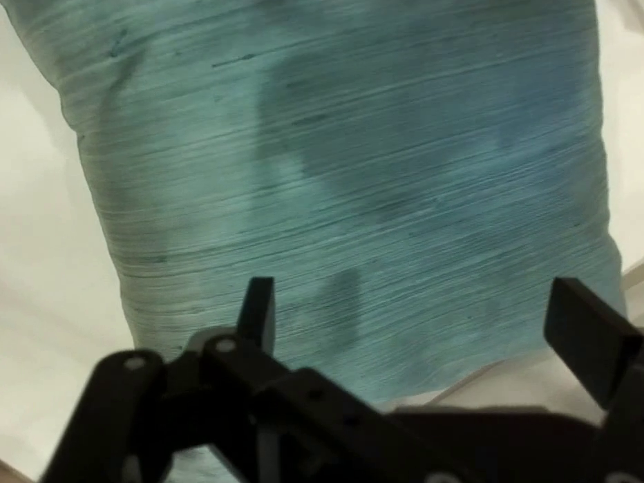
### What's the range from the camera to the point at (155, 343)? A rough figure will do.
0.28 m.

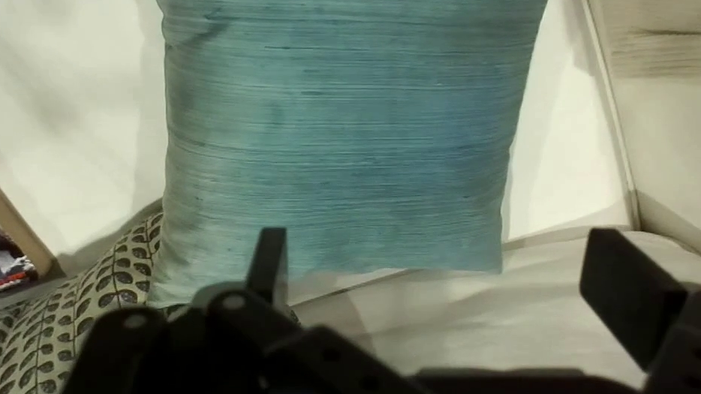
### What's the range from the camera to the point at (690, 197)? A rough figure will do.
0.60 m.

